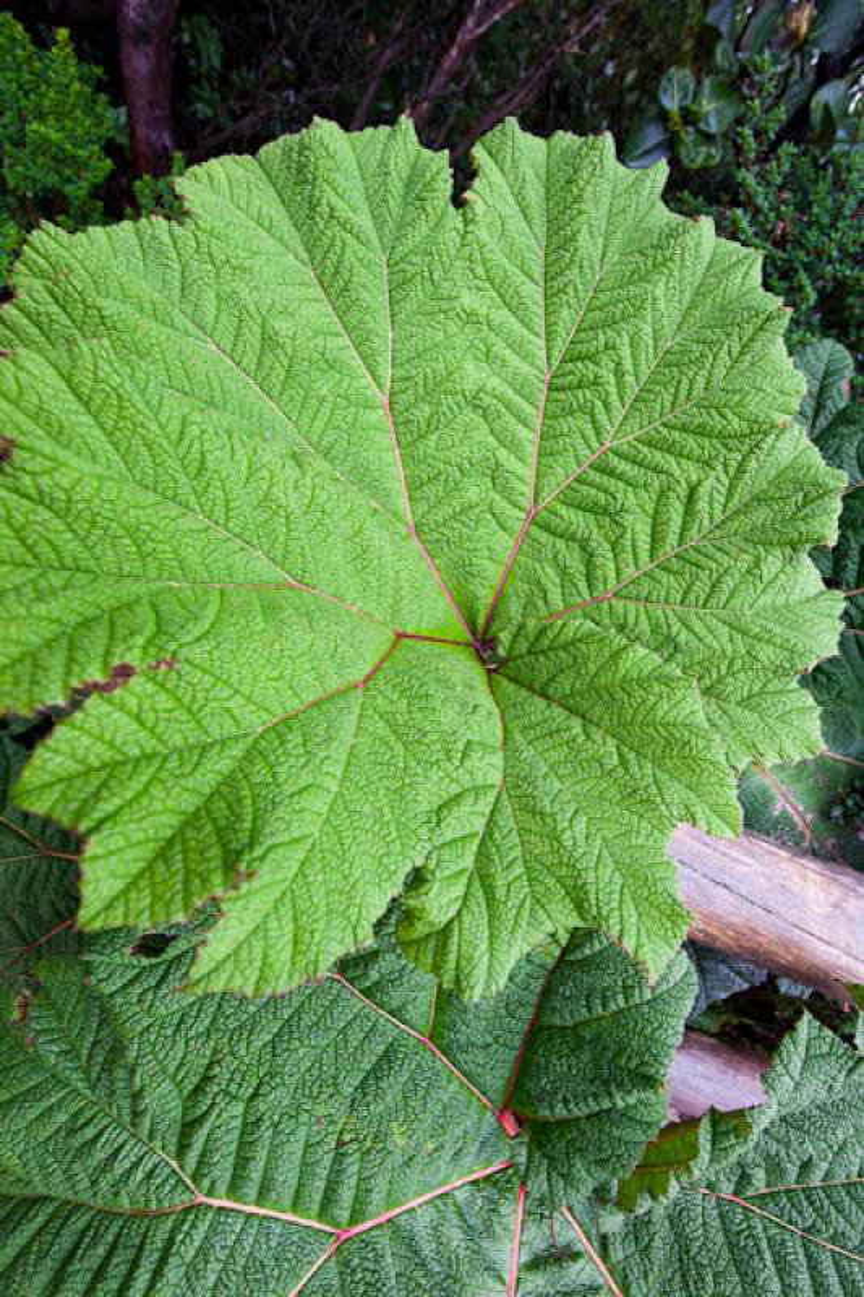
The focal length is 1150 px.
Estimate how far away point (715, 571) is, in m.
1.136
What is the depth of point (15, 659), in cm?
93.6
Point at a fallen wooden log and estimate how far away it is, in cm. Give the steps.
Location: (714, 1077)
Endpoints: (670, 1083), (767, 1065)
Size in the image = sqrt((767 - 670)^2 + (1083 - 1065)^2) = 99 px
Real size: about 13.0 cm
Distance from the camera = focal length * real size / size in the image = 1150 * 13.0 / 99 = 151.0 cm
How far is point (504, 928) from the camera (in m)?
1.000
